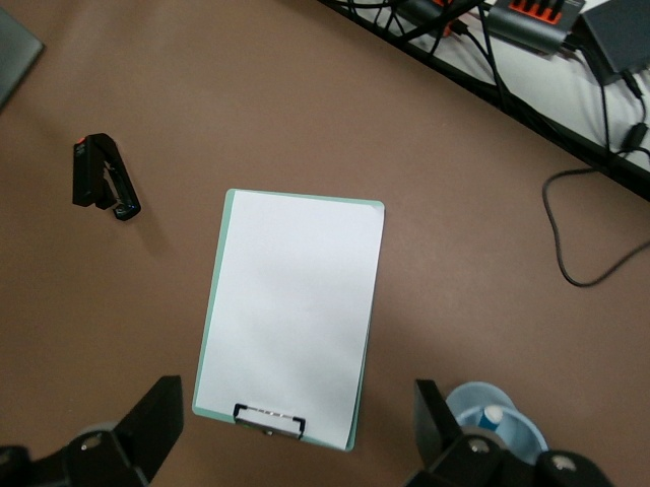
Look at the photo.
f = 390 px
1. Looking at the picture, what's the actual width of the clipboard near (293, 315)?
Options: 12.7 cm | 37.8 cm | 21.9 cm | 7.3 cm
21.9 cm
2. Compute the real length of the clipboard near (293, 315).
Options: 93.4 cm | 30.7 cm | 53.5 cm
30.7 cm
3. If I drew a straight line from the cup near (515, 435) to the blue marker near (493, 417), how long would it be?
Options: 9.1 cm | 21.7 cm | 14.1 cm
9.1 cm
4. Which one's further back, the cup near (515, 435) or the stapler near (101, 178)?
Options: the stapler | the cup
the stapler
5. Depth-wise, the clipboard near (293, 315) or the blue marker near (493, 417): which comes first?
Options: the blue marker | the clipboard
the blue marker
